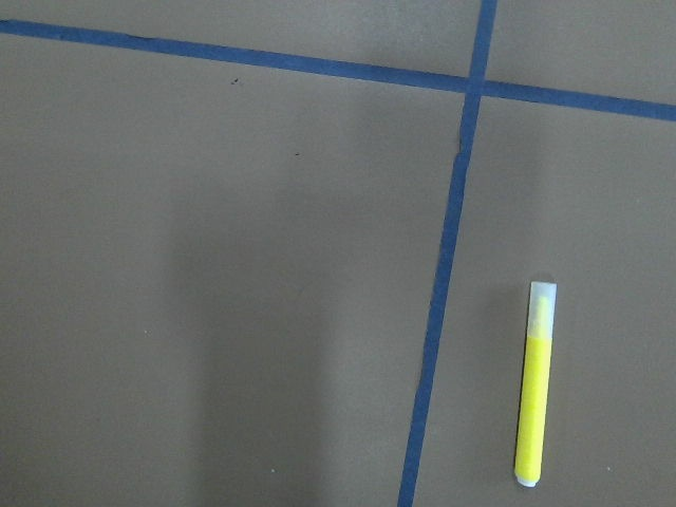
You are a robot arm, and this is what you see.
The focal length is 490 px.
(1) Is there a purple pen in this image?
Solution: No.
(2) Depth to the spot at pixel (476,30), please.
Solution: Roughly 32.0 cm.
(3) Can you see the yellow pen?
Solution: Yes.
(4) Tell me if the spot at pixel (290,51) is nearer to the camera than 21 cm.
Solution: No.
